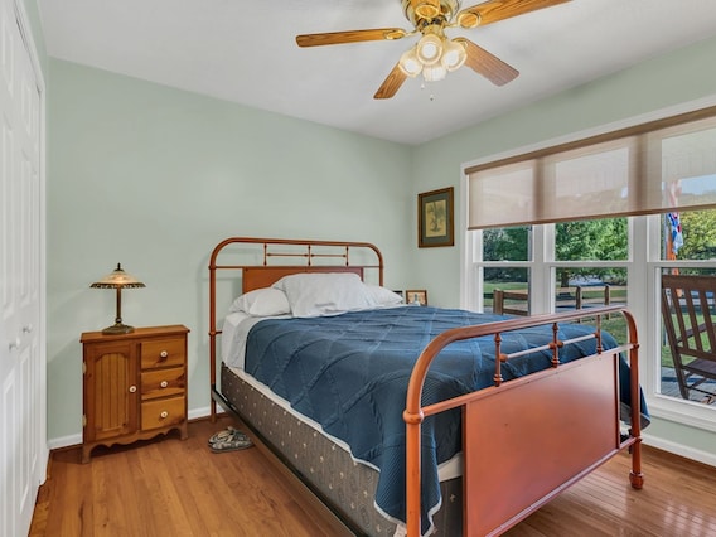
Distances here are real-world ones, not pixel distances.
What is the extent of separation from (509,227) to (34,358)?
3426 millimetres

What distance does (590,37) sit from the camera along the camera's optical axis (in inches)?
90.8

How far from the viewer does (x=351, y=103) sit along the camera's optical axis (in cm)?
327

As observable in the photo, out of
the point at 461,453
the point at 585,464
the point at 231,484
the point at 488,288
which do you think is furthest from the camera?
the point at 488,288

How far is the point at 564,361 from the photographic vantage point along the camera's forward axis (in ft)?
6.06

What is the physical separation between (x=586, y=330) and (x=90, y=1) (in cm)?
310

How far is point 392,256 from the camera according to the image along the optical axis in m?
4.25

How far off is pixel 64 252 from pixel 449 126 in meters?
3.26

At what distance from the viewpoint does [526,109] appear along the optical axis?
328cm

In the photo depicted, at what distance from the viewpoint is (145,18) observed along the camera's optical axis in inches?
85.6

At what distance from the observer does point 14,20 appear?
148cm

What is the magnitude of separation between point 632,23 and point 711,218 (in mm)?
1273

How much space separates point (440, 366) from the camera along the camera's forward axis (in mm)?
1415

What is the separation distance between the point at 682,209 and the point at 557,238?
878 mm

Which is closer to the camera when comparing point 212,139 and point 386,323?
point 386,323

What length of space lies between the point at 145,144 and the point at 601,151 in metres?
3.28

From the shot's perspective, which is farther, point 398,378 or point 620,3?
point 620,3

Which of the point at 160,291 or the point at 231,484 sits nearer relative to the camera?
the point at 231,484

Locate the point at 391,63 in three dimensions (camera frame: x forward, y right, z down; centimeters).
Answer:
(262, 22, -135)

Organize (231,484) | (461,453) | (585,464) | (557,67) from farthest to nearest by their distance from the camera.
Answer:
1. (557,67)
2. (231,484)
3. (585,464)
4. (461,453)

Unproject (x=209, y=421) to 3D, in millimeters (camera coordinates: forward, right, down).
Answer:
(3044, -1133, 1171)

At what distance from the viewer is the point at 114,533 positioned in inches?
69.2

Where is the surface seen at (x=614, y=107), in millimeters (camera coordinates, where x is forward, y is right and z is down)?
(2738, 1766, -1107)
